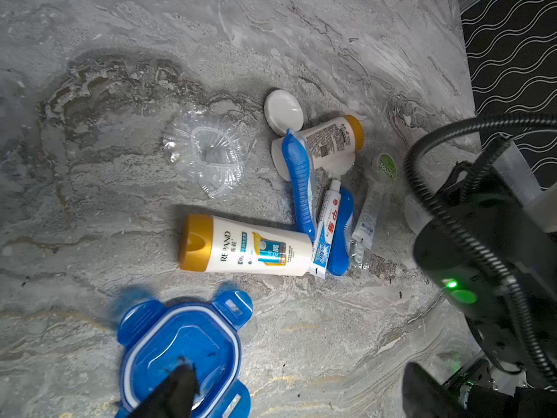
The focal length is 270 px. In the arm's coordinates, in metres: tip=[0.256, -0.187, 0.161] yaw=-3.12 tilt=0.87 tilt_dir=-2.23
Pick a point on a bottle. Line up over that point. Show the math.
Bottle: pixel (221, 245)
Where the gripper would land: (186, 324)
Offset right in the picture ~ 0.017 m
Offset up in the picture ~ 0.058 m
Picture right, in the arm's axes = (cos(yaw), sin(yaw)) = (cos(-3.12), sin(-3.12)) = (-1.000, -0.022)
Picture up, in the arm's axes = (-sin(yaw), cos(yaw)) = (0.022, -1.000)
Move = offset right * picture right + offset up * picture up = 0.017 * (-1.000, -0.022) + 0.058 * (0.022, -1.000) = (-0.016, -0.058) m
Target = tip + move = (0.256, -0.187) + (-0.016, -0.058) = (0.240, -0.245) m
Length of the move = sqrt((-0.016)**2 + (-0.058)**2) = 0.060 m
Already lined up (within 0.02 m)? 0.060 >= 0.02, so no
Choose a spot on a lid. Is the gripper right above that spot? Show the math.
Lid: pixel (282, 109)
Where the gripper would land: (186, 324)
Offset right in the picture ~ 0.081 m
Offset up in the picture ~ 0.196 m
Picture right, in the arm's axes = (cos(yaw), sin(yaw)) = (cos(-3.12), sin(-3.12)) = (-1.000, -0.022)
Picture up, in the arm's axes = (-sin(yaw), cos(yaw)) = (0.022, -1.000)
Move = offset right * picture right + offset up * picture up = 0.081 * (-1.000, -0.022) + 0.196 * (0.022, -1.000) = (-0.077, -0.198) m
Target = tip + move = (0.256, -0.187) + (-0.077, -0.198) = (0.179, -0.385) m
Length of the move = sqrt((-0.077)**2 + (-0.198)**2) = 0.212 m
Lined up (within 0.02 m)? 0.212 >= 0.02, so no
